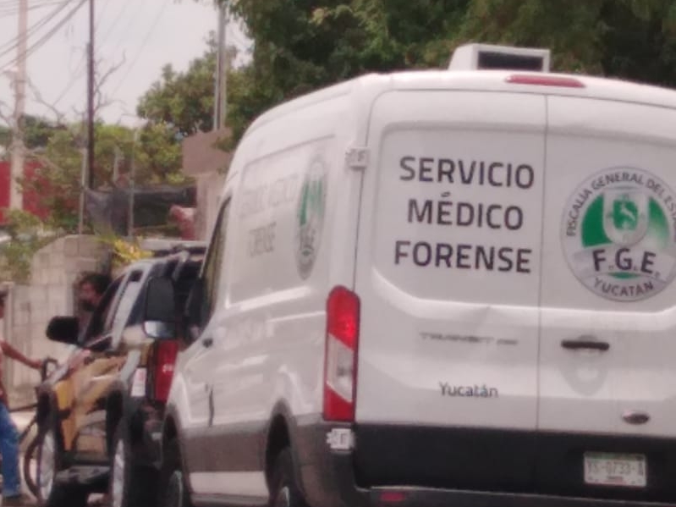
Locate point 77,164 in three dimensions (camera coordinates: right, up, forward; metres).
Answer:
(-6.10, 2.08, 56.33)

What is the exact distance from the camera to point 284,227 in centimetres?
1274

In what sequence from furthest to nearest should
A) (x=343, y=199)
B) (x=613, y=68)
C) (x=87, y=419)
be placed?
1. (x=613, y=68)
2. (x=87, y=419)
3. (x=343, y=199)

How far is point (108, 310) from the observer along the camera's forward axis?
17.9 m

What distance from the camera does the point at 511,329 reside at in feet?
38.7

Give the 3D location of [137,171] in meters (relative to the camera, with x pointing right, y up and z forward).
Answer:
(-5.43, 2.22, 65.19)

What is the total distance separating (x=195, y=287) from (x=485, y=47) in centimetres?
326

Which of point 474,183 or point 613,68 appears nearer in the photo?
point 474,183

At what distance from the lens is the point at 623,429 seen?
1191 centimetres

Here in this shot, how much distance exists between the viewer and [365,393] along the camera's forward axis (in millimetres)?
11673

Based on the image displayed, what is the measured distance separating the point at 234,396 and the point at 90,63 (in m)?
37.6

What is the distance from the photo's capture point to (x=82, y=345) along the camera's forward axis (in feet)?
59.2

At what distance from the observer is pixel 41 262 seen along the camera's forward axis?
40.3m

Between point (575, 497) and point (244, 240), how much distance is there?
286cm

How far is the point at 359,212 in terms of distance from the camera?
11663 millimetres

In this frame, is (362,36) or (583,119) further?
(362,36)

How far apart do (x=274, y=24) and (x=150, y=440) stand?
526 inches

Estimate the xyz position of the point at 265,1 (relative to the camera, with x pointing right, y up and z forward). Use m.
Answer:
(-0.86, 2.97, 28.30)

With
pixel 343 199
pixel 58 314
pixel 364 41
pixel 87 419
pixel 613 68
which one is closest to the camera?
pixel 343 199

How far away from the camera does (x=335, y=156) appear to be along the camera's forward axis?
1188 centimetres

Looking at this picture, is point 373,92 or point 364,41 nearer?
point 373,92

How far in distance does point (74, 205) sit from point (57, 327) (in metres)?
32.2

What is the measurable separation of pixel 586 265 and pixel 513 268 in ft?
1.26
